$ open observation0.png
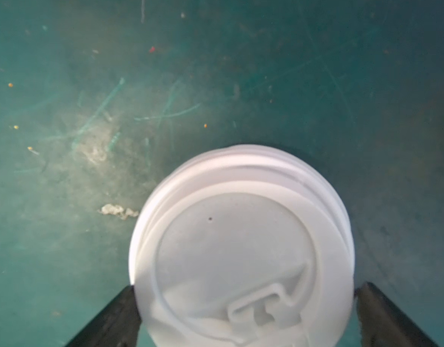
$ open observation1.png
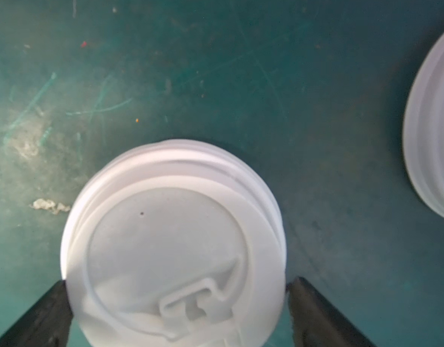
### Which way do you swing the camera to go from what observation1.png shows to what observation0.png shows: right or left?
left

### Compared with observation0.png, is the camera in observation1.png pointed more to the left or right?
right

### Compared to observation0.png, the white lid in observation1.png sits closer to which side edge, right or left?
left

